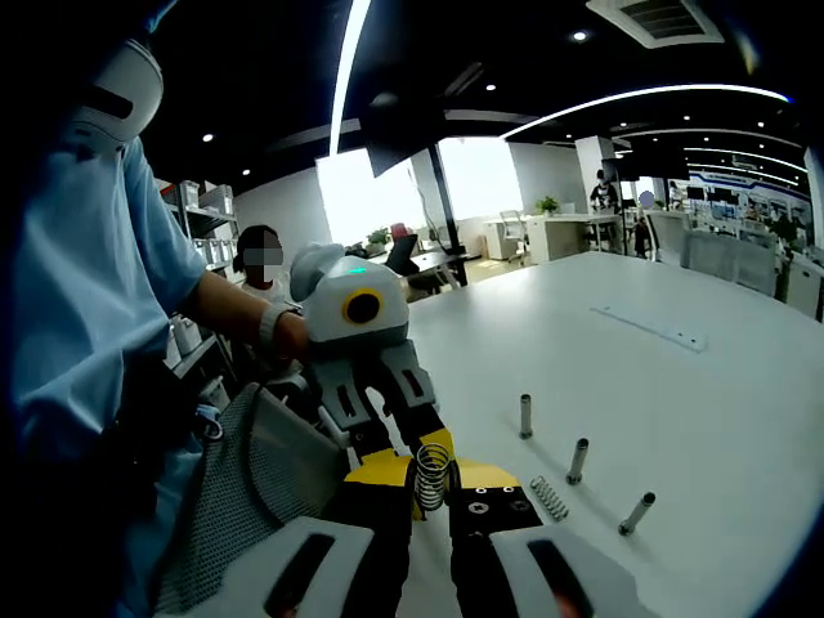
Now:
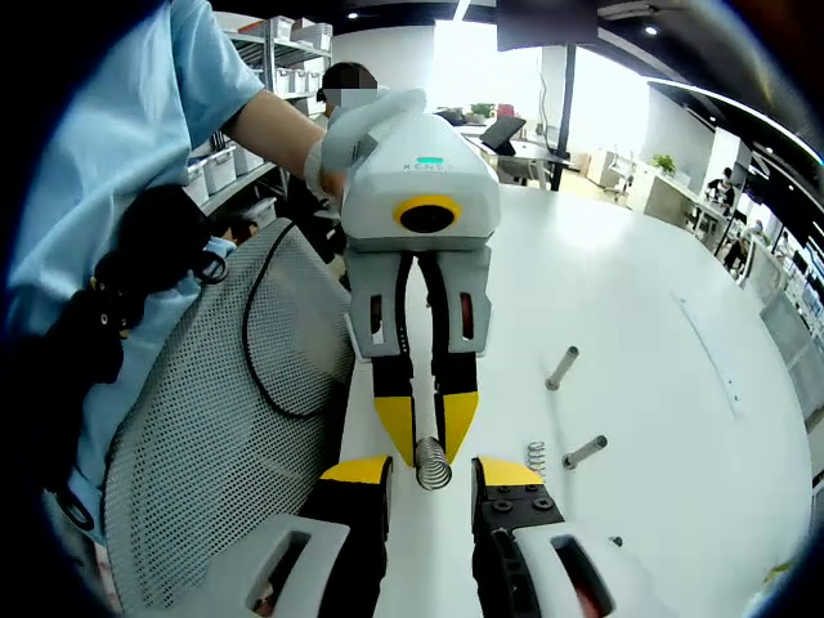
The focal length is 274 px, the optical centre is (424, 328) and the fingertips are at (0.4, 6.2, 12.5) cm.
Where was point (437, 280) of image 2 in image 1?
[383, 371]
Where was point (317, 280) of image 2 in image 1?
[296, 431]
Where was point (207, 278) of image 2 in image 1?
[207, 438]
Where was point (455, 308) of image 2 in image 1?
[402, 381]
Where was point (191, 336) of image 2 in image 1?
[205, 489]
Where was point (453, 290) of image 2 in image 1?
[397, 370]
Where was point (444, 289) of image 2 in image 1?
[391, 372]
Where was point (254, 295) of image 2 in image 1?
[249, 450]
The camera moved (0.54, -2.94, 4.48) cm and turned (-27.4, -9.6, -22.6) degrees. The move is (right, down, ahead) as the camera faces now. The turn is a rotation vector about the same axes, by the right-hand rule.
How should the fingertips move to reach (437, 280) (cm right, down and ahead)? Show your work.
In image 1: (383, 371)
Lens distortion: too large to triangulate
Depth ≈ 15.0 cm
Right of the camera = (x - centre x) * depth / focal length = (437 - 424) * 15.0 / 274 = 0.7 cm
Down from the camera = (y - centre y) * depth / focal length = (280 - 328) * 15.0 / 274 = -2.6 cm
Offset = (right, down, depth) - fingertips = (0.7, -2.6, 15.0) - (0.4, 6.2, 12.5) = (0.3, -8.8, 2.5) cm
Would closing now pinch that exact spot? no
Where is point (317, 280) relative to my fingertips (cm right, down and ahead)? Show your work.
In image 1: (296, 431)
Lens distortion: too large to triangulate
Depth ≈ 28.3 cm
Right of the camera ≈ -11.8 cm
Down from the camera ≈ -5.4 cm
Offset = (right, down, depth) - fingertips = (-11.8, -5.4, 28.3) - (0.4, 6.2, 12.5) = (-12.2, -11.6, 15.8) cm
Would closing now pinch that exact spot? no
